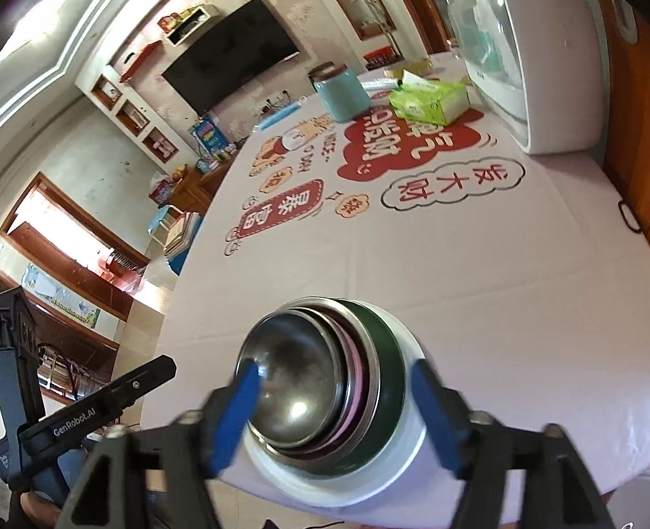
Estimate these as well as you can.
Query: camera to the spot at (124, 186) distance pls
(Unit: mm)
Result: About 2798 mm.
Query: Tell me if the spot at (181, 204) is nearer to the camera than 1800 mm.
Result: No.
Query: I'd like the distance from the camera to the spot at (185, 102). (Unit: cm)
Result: About 188.8 cm.
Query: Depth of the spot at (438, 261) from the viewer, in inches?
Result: About 11.8 in.
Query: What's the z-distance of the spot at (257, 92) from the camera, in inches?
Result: About 74.2 in.
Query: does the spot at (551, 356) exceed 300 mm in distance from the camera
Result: No.
